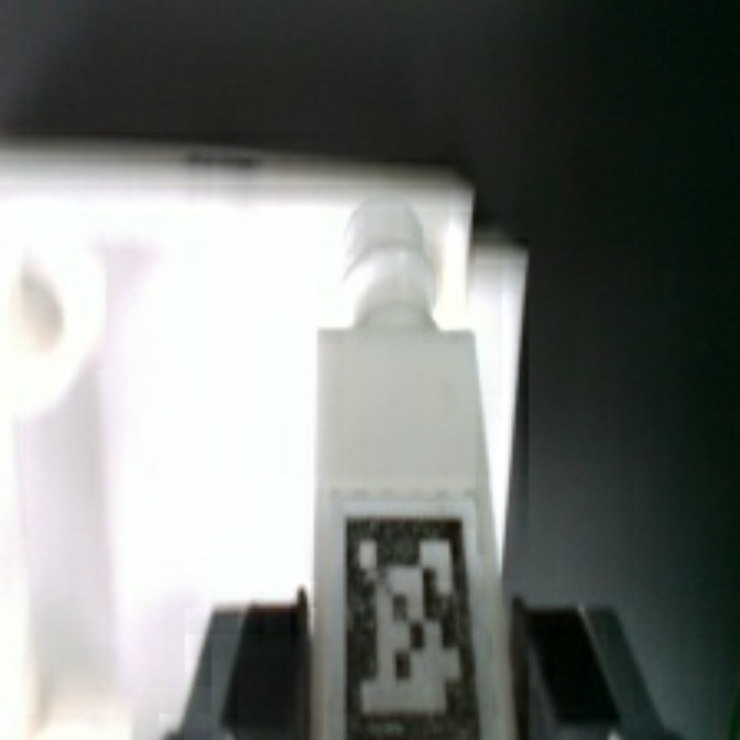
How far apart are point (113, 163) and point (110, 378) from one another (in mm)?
45

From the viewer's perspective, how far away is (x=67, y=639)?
0.710 feet

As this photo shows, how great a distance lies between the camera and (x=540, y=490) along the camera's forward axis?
0.235 m

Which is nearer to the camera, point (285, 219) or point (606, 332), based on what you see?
point (285, 219)

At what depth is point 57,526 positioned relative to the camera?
0.206m

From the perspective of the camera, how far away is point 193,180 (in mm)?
188

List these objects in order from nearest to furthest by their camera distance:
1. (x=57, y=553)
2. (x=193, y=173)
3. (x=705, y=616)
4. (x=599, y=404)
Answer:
1. (x=193, y=173)
2. (x=57, y=553)
3. (x=599, y=404)
4. (x=705, y=616)

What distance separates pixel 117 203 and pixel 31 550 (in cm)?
8.8

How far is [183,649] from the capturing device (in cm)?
22.3

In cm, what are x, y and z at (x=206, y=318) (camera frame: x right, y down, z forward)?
(-6.4, -1.0, 19.8)

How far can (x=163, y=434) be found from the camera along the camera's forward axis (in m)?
0.204

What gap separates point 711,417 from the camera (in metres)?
0.241

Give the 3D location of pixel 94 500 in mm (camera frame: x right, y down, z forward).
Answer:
(-110, 30, 206)

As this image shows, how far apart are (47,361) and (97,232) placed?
0.112 ft

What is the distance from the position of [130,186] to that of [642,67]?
19.4cm

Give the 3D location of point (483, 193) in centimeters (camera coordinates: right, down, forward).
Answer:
(4.3, -3.8, 20.5)

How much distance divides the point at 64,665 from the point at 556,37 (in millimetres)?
244

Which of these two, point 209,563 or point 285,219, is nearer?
point 285,219

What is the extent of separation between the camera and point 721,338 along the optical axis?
0.234m

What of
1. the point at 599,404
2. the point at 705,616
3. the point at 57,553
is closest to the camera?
the point at 57,553

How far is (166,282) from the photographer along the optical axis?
193mm

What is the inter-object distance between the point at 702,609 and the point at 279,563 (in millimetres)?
209
